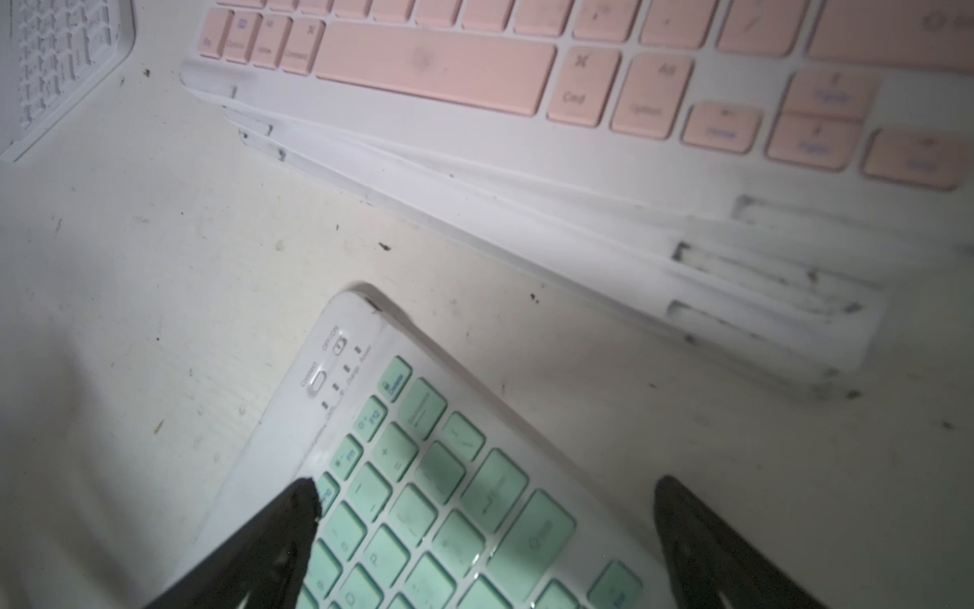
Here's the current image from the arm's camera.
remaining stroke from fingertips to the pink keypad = 0.06 m
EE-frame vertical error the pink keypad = 0.10 m up
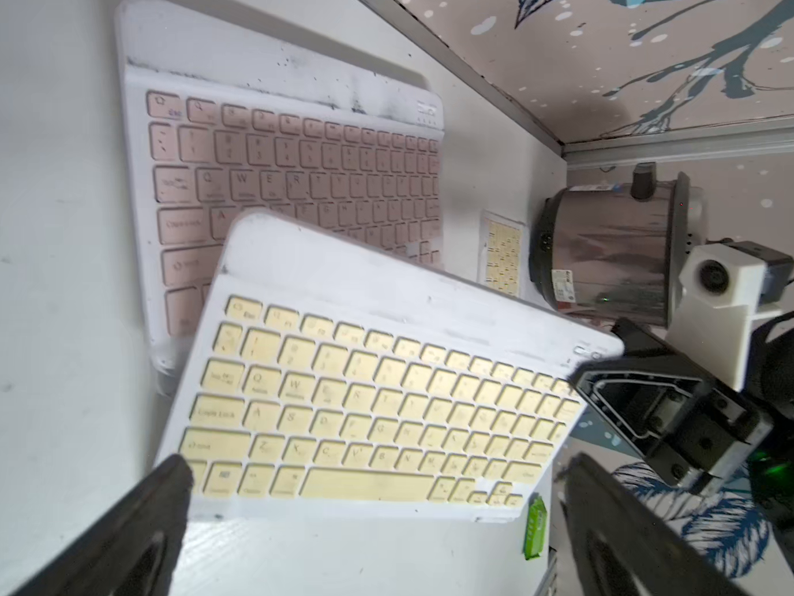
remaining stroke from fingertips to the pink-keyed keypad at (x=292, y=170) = 0.15 m
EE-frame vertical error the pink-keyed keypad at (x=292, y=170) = 0.03 m up
